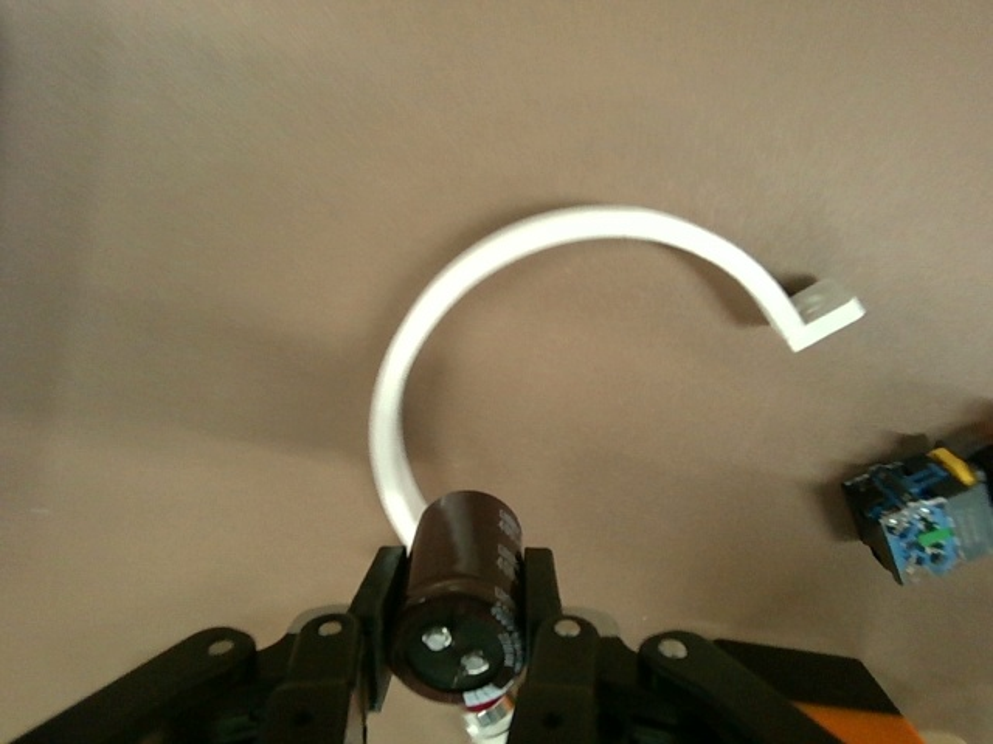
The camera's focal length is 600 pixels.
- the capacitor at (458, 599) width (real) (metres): 0.025
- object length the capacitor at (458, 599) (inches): 2.0
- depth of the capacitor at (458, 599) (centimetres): 12.2
